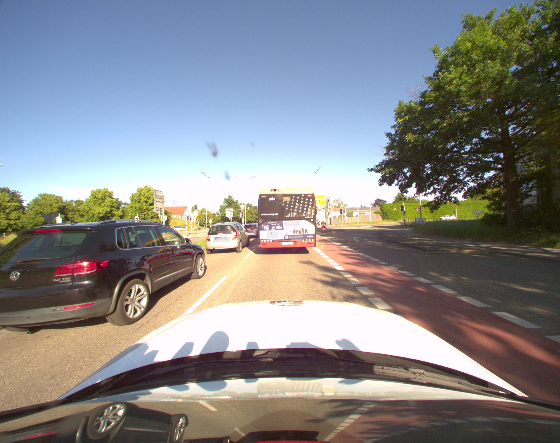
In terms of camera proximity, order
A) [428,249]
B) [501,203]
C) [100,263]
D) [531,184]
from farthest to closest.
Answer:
1. [531,184]
2. [501,203]
3. [428,249]
4. [100,263]

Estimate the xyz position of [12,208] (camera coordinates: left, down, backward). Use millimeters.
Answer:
(70557, -2961, -54554)

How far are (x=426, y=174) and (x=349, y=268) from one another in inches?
528

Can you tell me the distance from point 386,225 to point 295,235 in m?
32.0

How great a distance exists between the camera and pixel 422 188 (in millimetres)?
16302

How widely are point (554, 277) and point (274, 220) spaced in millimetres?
8341

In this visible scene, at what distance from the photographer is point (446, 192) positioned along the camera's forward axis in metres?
15.5

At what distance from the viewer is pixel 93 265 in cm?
290

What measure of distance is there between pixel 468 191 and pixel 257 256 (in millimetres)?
16653

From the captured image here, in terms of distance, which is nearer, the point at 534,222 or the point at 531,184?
the point at 534,222

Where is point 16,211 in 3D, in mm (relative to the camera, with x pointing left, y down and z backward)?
(70673, -2155, -55305)

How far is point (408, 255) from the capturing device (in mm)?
8887

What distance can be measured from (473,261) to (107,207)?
71.4 metres

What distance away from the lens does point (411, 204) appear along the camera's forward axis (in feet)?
215

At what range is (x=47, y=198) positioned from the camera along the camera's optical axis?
178ft

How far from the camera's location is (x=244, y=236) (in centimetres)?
1211

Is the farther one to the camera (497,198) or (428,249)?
(497,198)

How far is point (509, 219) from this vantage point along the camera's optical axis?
11.4m

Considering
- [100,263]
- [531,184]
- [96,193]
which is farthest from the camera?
[96,193]

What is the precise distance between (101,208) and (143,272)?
66.4 m

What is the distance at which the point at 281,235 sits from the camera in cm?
915

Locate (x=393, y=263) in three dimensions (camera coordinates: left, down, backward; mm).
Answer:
(-3852, 1478, -7329)

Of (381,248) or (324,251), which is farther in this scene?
(381,248)
